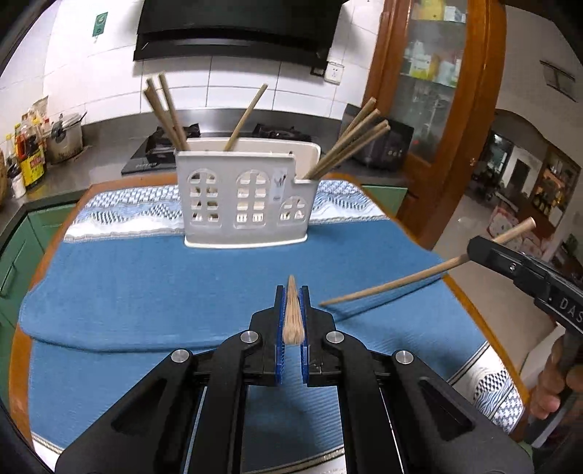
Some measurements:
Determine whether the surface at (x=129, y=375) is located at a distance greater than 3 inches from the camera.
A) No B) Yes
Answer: B
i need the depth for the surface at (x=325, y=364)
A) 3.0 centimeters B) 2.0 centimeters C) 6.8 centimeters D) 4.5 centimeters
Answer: C
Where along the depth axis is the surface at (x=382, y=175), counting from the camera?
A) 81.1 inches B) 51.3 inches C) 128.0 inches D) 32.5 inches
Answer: D
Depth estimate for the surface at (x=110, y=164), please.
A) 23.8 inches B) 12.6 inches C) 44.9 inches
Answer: A
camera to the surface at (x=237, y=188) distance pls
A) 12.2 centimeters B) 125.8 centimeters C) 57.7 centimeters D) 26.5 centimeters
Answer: D
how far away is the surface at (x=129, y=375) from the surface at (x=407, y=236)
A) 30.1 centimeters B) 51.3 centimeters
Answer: B
